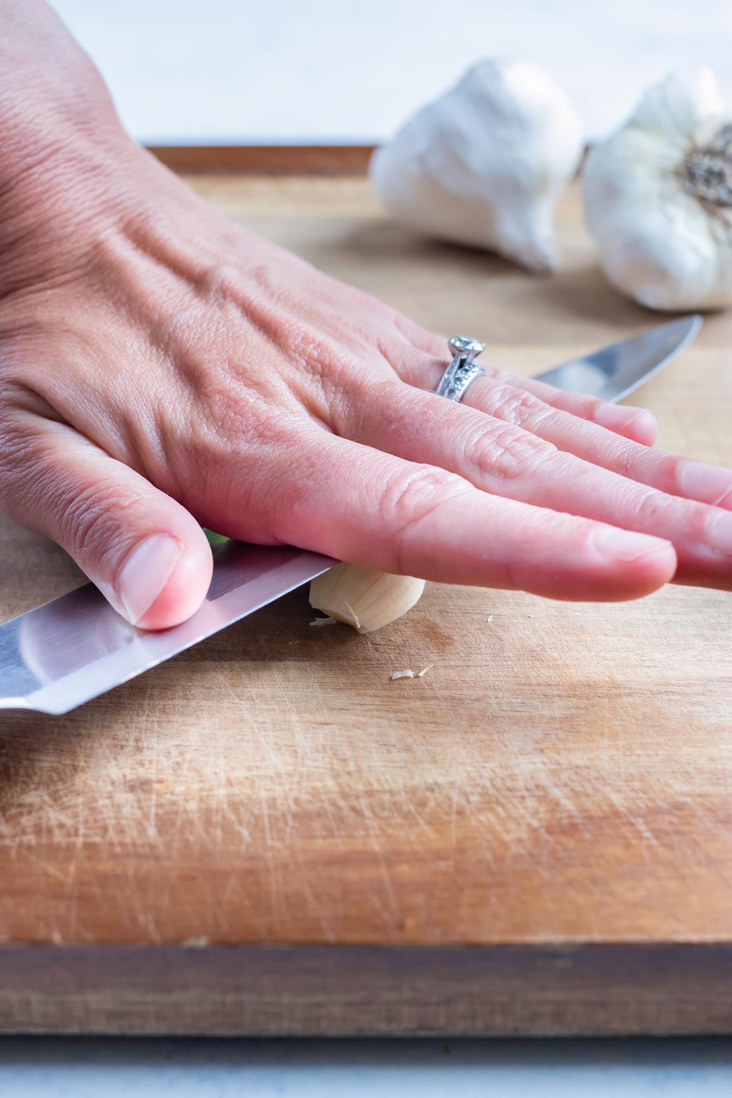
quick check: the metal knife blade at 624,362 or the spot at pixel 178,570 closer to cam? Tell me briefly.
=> The spot at pixel 178,570, by the look of it.
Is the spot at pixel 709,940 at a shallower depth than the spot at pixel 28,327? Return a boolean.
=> true
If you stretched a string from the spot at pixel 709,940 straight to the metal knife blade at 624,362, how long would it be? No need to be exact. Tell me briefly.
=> They're about 16 cm apart.
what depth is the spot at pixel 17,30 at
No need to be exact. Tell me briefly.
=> About 31 cm.
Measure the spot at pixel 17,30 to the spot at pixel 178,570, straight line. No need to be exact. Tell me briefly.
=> My estimate is 15 cm.
